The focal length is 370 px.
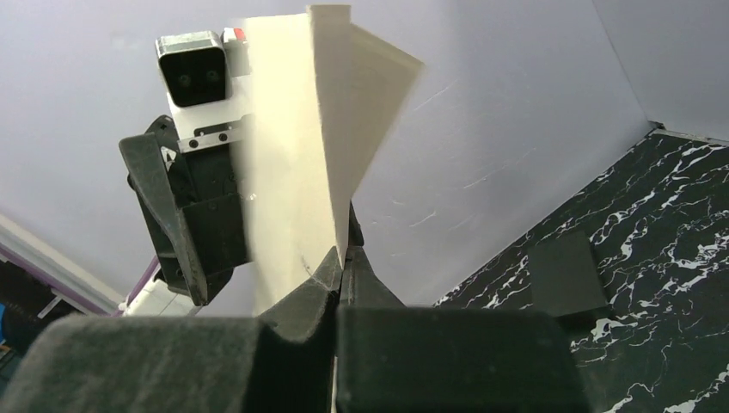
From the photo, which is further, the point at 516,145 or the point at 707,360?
the point at 516,145

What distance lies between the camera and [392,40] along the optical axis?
24.65 inches

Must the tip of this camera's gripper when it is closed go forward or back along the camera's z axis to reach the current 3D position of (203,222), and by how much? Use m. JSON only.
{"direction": "forward", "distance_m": 0.102}

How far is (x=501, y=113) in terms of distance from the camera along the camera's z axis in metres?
0.70

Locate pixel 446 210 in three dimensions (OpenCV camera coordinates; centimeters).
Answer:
(16.5, 0.0, 75.5)

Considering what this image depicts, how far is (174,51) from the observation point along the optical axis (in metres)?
0.23

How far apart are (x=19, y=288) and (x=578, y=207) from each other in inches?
44.41

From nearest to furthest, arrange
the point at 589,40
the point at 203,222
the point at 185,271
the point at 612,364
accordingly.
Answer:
the point at 185,271
the point at 203,222
the point at 612,364
the point at 589,40

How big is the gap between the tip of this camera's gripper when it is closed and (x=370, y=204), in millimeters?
576

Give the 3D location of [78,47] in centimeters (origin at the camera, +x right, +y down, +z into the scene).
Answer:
(-44.0, -24.9, 56.5)

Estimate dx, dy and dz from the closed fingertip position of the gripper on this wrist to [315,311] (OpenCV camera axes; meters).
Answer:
(-0.003, 0.004, -0.069)

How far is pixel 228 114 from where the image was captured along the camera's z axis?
0.885ft

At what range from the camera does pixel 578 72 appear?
27.39 inches

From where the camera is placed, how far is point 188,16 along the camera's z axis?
22.58 inches

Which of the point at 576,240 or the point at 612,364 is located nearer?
the point at 612,364

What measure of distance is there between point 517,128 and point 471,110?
0.337 feet

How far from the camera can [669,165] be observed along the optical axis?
634 millimetres

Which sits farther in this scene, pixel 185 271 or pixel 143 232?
pixel 143 232

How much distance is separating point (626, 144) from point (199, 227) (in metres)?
0.81

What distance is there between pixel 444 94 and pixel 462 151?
0.11 meters

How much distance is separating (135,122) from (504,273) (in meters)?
0.71

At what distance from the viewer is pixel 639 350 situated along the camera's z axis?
0.46m

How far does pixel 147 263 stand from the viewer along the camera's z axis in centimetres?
70.4

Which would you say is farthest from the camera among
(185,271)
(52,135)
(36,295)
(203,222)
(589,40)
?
(36,295)

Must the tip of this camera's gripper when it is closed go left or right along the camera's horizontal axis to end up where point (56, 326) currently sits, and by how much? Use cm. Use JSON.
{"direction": "left", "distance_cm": 2.0}

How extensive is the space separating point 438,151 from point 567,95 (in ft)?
0.89

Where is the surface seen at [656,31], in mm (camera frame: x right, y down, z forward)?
(469, -288, 594)
